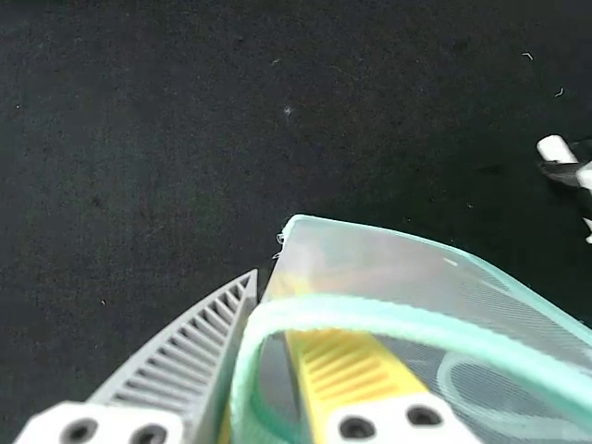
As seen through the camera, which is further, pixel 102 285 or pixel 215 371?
pixel 102 285

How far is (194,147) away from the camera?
0.26m

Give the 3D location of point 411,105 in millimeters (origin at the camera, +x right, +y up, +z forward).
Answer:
(76, 67, 256)

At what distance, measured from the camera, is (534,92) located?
255 mm

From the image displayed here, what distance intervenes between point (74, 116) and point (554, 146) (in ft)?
0.94

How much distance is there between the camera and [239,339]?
0.10 metres

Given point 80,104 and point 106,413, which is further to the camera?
point 80,104

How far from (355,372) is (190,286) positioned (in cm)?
17.6

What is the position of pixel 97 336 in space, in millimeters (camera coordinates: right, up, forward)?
(-110, -70, 247)

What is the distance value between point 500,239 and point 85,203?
0.25 meters

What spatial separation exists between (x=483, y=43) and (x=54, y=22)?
0.882ft

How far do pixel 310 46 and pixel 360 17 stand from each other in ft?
0.12

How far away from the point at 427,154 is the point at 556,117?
0.263 feet

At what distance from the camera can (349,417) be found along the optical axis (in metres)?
0.07

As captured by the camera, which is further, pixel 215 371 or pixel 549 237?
pixel 549 237

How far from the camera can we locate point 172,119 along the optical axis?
0.26 metres

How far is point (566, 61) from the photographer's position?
25.7cm

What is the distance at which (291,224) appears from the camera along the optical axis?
0.812 feet

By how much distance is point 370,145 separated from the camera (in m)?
0.25

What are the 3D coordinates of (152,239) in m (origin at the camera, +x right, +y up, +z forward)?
(-0.080, -0.014, 0.252)

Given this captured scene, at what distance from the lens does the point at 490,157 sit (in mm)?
251
